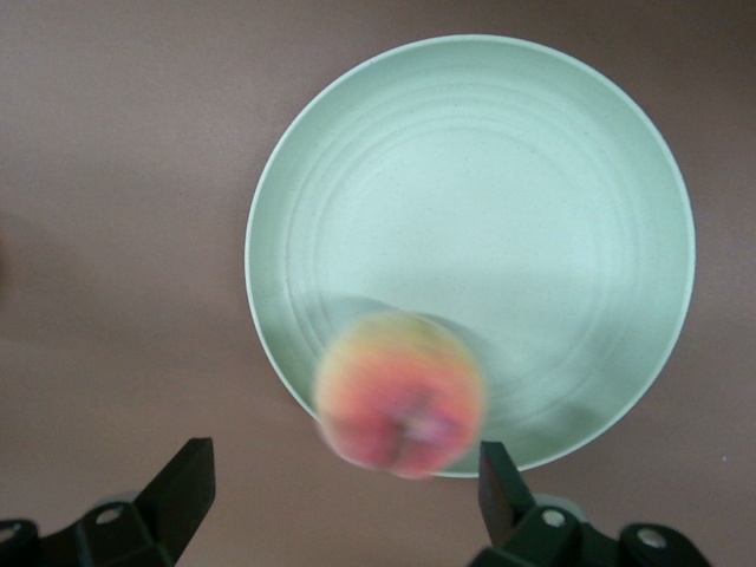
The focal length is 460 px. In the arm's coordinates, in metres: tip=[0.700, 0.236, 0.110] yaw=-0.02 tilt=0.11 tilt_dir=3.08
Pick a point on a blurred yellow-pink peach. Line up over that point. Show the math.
Blurred yellow-pink peach: pixel (399, 392)
Going straight down, the gripper lands at: (369, 398)
Error right in the picture ≈ 0.014 m
Error up in the picture ≈ 0.002 m
Picture right, in the arm's axes = (cos(yaw), sin(yaw)) = (cos(-0.02), sin(-0.02)) = (1.000, -0.020)
Picture up, in the arm's axes = (-sin(yaw), cos(yaw)) = (0.020, 1.000)
Move = error right × picture right + error up × picture up = 0.014 × (1.000, -0.020) + 0.002 × (0.020, 1.000) = (0.014, 0.002) m
New position = tip + move = (0.700, 0.236) + (0.014, 0.002) = (0.714, 0.238) m
Length of the move = √(0.014² + 0.002²) = 0.014 m
Lined up before the move (within 0.02 m)? 0.014 < 0.02, so yes
